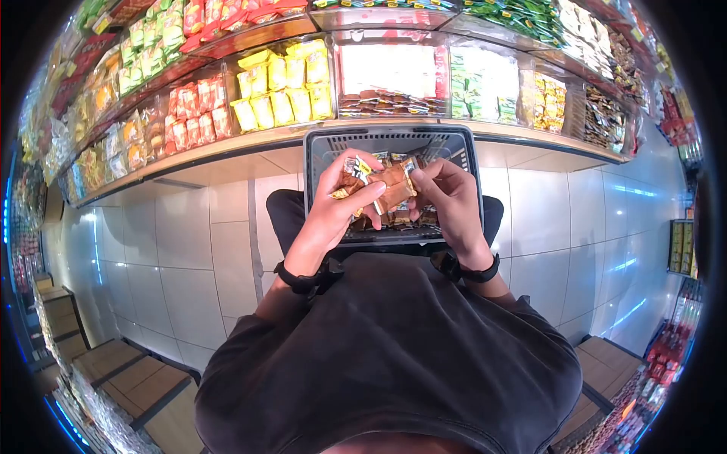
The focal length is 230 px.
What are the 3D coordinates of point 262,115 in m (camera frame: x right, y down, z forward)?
(-0.256, -0.305, 0.549)

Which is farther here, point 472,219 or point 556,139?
point 556,139

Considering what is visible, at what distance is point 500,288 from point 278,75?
2.266 feet

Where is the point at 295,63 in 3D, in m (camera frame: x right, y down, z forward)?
(-0.158, -0.426, 0.479)

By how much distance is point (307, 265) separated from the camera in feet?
1.099

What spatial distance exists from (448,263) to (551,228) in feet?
4.507

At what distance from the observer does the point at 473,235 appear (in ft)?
0.910

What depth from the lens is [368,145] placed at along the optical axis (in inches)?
26.99

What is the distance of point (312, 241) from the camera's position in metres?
0.303

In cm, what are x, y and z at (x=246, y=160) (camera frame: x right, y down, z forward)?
(-60.9, -37.1, 116.1)

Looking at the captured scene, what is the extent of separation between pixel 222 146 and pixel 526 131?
1.011 metres

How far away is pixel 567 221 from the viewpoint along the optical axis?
1.126m

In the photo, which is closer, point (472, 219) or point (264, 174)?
point (472, 219)

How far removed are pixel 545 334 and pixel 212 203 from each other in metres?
1.480

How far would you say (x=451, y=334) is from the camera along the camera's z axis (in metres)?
0.214

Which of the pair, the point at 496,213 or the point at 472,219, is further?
the point at 496,213

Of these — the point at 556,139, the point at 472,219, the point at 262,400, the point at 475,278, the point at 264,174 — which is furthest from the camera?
the point at 264,174

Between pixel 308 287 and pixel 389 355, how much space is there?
0.188 m

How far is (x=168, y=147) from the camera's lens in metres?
0.547

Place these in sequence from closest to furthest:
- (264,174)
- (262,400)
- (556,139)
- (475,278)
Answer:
(262,400)
(475,278)
(556,139)
(264,174)

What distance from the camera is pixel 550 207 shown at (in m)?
1.133

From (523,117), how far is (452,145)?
11.31 inches

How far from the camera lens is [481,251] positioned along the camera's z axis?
28.9 cm
